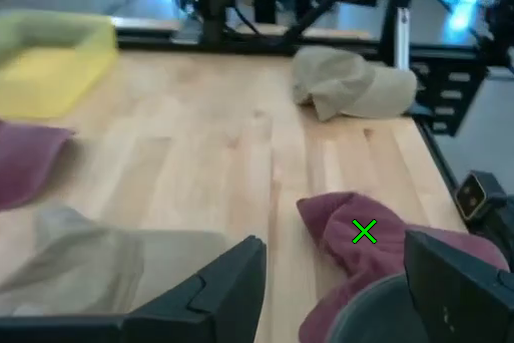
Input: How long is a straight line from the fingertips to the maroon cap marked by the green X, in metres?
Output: about 0.181 m
